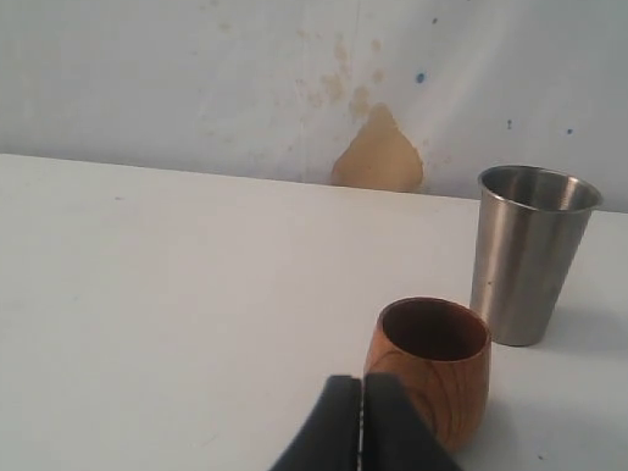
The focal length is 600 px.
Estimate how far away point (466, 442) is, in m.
0.349
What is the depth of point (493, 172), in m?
0.459
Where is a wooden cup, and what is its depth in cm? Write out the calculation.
Position in the image: (432, 367)
Edges: (386, 309), (485, 405)
Span in the image = √((485 − 386)² + (405 − 309)²) = 138 px
Real span ≈ 7.9 cm
Depth = focal length × real span ÷ span in the image = 600 × 7.9 ÷ 138 = 34.3 cm
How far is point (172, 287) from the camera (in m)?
0.509
